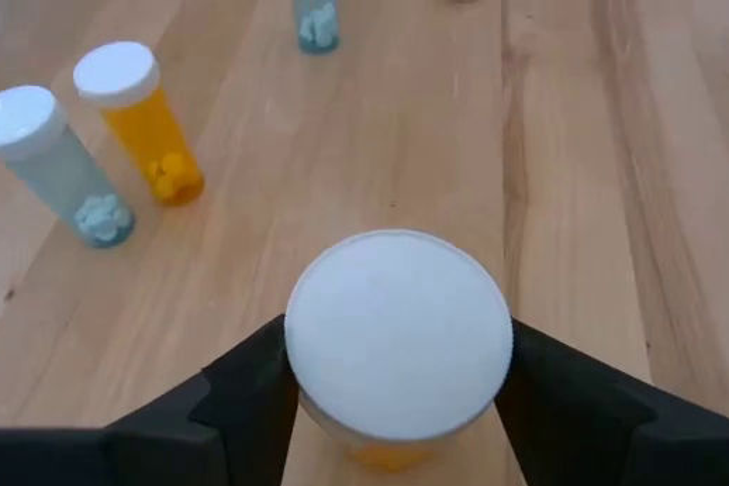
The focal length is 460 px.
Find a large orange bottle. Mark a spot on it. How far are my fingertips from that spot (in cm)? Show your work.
Where the fingertips would meet: at (389, 337), depth ~ 11.0 cm
Large orange bottle: at (396, 351), depth ~ 8.6 cm
Ahead = object depth - fingertip depth = 8.6 - 11.0 = -2.4 cm
Right of the fingertips ~ -0.1 cm
Down from the fingertips ~ -0.2 cm
Straight-line distance = sqrt(ahead**2 + right**2 + down**2) = sqrt((-2.4)**2 + (-0.1)**2 + (-0.2)**2) = 2.4 cm
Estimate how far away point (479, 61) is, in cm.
22.9
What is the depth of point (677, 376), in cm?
14.7
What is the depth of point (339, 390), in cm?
8.3
